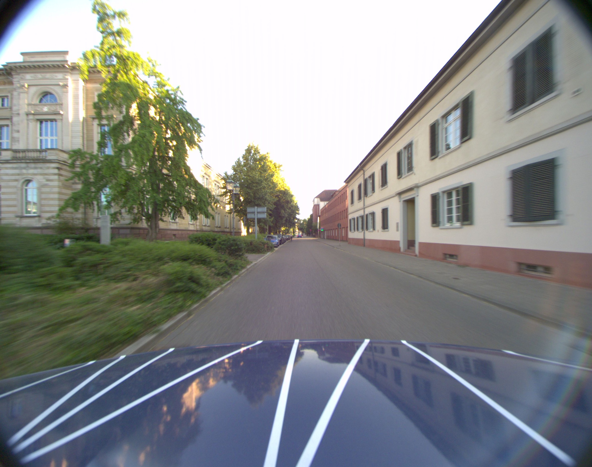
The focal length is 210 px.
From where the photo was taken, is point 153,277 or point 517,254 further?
point 517,254

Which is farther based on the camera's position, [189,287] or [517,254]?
[517,254]

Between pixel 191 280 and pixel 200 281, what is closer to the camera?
pixel 191 280

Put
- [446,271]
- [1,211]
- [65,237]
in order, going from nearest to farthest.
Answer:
[446,271] < [65,237] < [1,211]

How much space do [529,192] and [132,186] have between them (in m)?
20.9

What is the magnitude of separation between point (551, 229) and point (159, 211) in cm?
2054

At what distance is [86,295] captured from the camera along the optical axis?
487 cm

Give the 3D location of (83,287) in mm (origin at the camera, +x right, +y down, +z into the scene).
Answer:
(-5312, 1278, 5172)

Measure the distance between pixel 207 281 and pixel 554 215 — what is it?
9.49 metres

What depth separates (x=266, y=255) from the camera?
1608 cm

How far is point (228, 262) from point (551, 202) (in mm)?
9857

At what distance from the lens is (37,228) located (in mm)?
19128

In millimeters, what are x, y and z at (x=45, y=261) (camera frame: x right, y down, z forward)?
(-6142, 623, 5064)

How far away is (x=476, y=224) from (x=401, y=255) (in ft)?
18.8

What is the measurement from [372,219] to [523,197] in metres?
13.7

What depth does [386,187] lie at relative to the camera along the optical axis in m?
15.6

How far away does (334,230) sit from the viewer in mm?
45552

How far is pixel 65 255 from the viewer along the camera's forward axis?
6344 millimetres

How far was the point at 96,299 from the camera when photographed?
159 inches

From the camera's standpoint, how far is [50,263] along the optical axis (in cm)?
510

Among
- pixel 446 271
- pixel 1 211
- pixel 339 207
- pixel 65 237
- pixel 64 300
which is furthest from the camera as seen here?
pixel 339 207

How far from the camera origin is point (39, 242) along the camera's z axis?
4946mm

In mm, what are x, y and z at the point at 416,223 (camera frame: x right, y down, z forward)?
(6748, -684, 11731)
